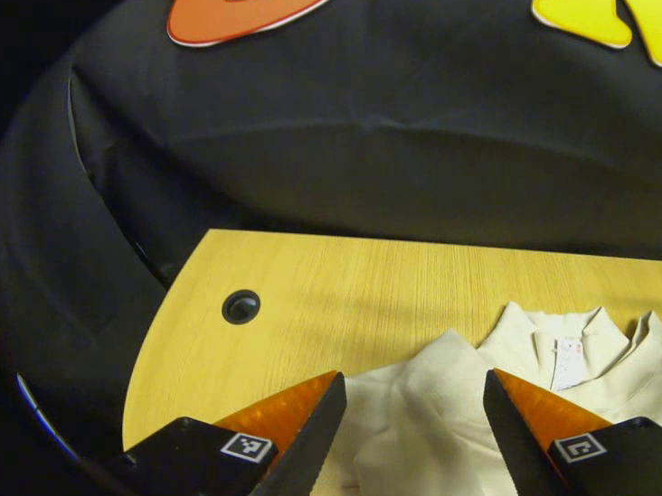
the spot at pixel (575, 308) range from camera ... 229 mm
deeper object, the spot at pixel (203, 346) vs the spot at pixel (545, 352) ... The spot at pixel (203, 346)
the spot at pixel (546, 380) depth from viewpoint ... 179 mm
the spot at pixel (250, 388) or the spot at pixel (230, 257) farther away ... The spot at pixel (230, 257)
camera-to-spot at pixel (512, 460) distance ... 66 mm
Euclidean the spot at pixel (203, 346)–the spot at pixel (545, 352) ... 368 mm
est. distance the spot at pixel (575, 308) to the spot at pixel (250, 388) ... 368 mm
